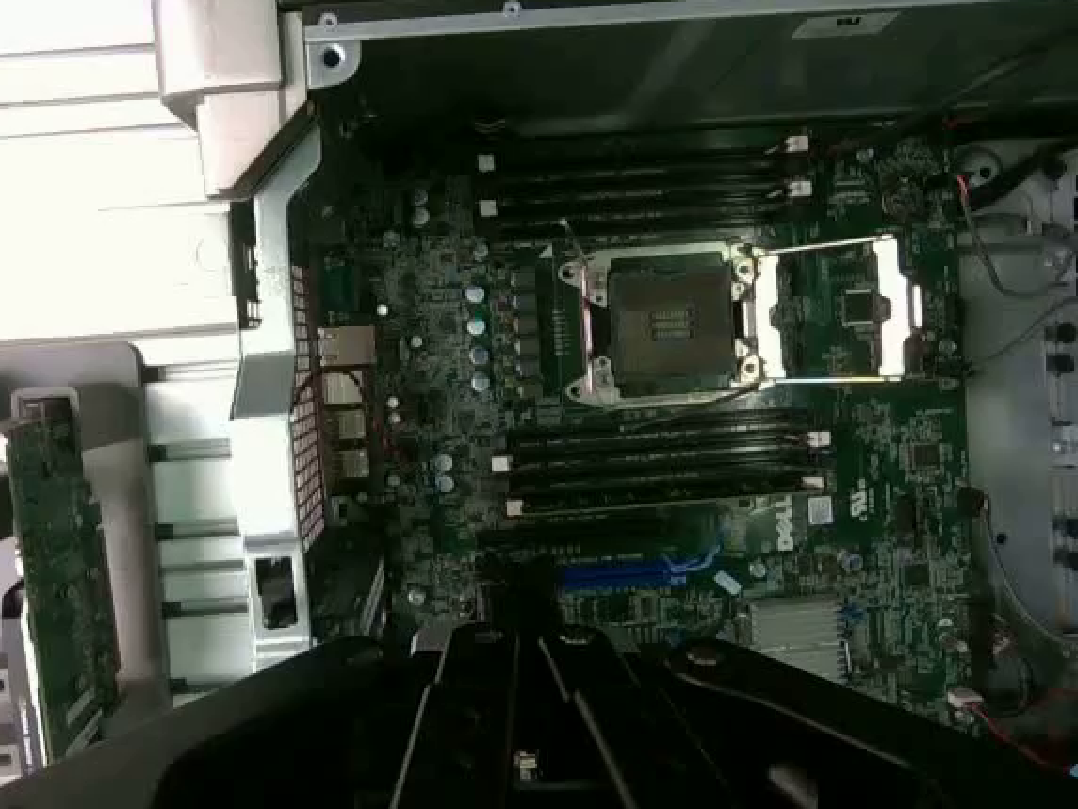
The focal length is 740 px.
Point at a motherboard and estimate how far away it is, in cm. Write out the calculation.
Pixel: (656, 366)
Edges: (630, 136), (635, 639)
Size in the image = √((635 − 630)² + (639 − 136)²) = 503 px
Physical size ≈ 23.9 cm
Distance from the camera = focal length × physical size / size in the image = 740 × 23.9 / 503 = 35.2 cm
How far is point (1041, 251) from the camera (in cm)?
36.4
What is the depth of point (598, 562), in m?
0.352
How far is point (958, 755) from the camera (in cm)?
7.7
